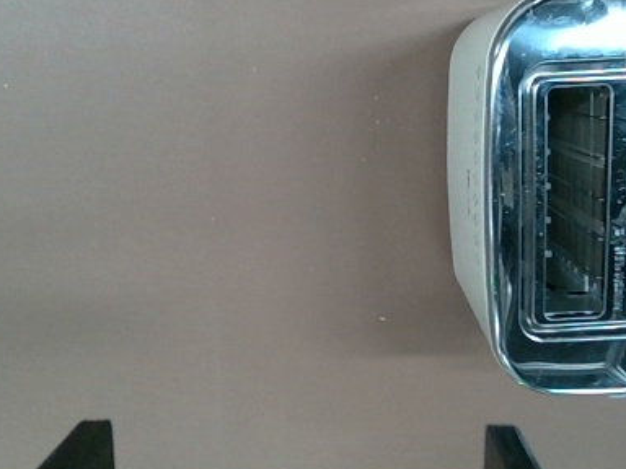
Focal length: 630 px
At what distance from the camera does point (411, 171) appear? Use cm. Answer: 53.8 cm
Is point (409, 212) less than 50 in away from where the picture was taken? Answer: Yes
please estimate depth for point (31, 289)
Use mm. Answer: 581 mm
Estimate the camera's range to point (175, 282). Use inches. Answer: 22.5 in
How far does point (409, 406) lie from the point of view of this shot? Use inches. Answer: 23.2 in
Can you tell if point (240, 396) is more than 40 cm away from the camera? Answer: Yes
